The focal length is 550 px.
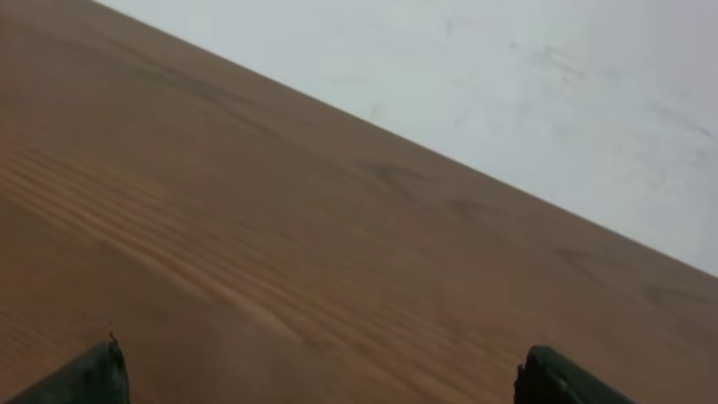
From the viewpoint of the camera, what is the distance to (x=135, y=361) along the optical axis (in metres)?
0.267

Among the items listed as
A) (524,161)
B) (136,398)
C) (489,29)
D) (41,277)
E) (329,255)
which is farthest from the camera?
(524,161)

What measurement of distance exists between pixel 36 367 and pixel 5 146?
18.1 cm

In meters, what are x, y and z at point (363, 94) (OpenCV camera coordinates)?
(0.004, -0.118, 0.598)

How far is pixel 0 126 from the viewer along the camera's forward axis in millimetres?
365

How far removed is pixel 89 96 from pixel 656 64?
52.4 cm

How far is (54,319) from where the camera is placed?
0.266 m

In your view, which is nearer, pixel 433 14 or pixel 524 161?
pixel 433 14

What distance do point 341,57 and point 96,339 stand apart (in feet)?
1.324

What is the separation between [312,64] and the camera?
1.941 feet

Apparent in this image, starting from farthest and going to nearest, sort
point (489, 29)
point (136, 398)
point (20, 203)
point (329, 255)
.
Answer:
point (489, 29)
point (329, 255)
point (20, 203)
point (136, 398)

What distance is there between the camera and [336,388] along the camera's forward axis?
0.995 ft

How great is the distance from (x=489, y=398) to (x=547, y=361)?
275mm

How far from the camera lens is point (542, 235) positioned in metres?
0.548

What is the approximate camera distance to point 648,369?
1.422ft

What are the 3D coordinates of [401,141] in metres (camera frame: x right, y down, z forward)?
(0.046, -0.067, 0.600)

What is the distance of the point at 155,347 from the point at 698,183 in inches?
21.92

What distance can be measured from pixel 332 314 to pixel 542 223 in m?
0.304

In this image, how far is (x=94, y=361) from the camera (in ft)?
0.277

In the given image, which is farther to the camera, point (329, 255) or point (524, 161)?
point (524, 161)

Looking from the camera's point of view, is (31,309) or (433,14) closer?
(31,309)

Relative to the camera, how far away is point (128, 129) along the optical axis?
1.381 feet

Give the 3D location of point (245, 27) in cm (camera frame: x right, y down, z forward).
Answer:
(-12.5, -19.2, 58.5)
